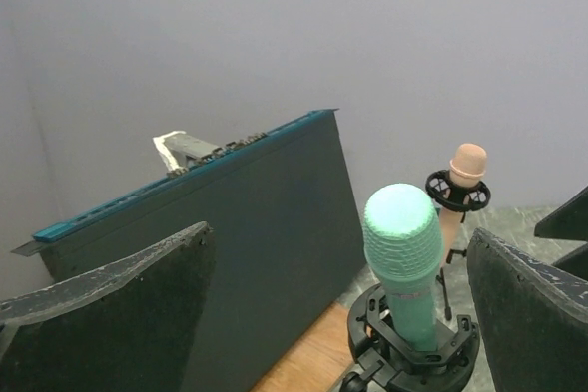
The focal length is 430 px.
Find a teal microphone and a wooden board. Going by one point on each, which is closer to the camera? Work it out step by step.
Teal microphone: pixel (401, 229), depth ≈ 21.5 cm
Wooden board: pixel (290, 391), depth ≈ 58.0 cm
Comparison: 21.5 < 58.0
Answer: teal microphone
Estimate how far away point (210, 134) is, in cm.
79.8
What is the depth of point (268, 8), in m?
0.709
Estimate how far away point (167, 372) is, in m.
0.112
